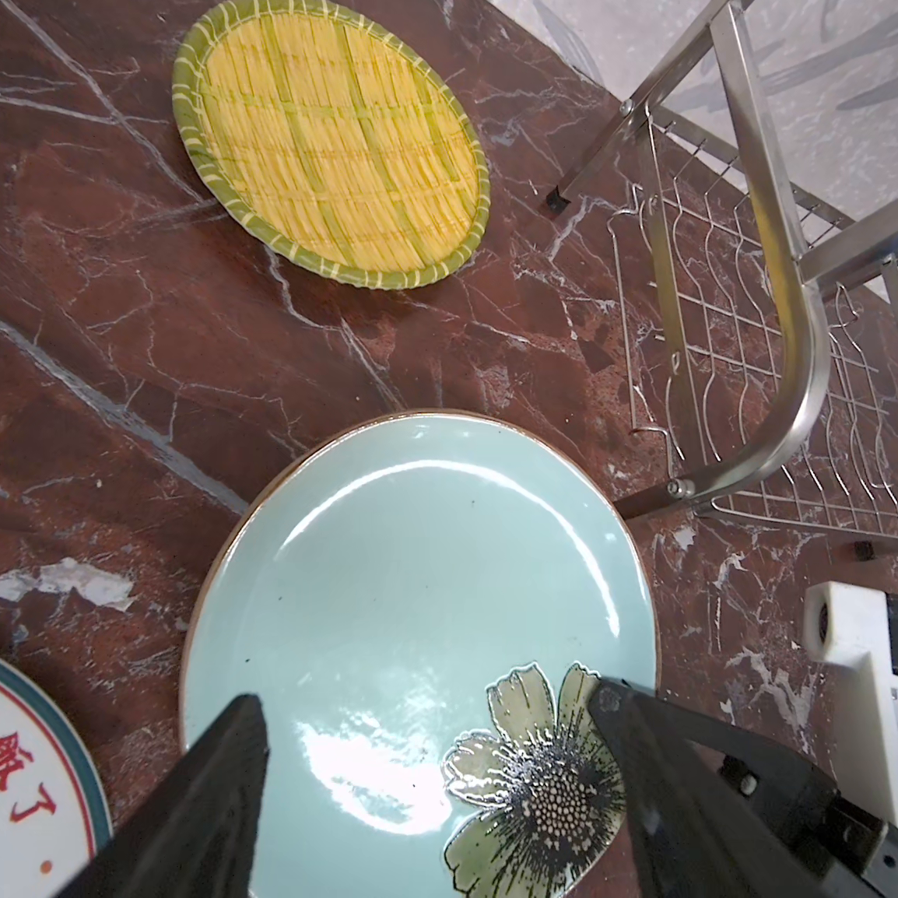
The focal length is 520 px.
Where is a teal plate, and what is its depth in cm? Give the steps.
Location: (429, 562)
Endpoints: (184, 654), (655, 654)
Apparent size = 655 − 184 = 471 px
Actual size ≈ 19.9 cm
Depth = focal length × actual size / apparent size = 520 × 19.9 / 471 = 22.0 cm
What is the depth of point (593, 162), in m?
0.359
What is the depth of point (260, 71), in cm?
29.2
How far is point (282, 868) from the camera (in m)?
0.180
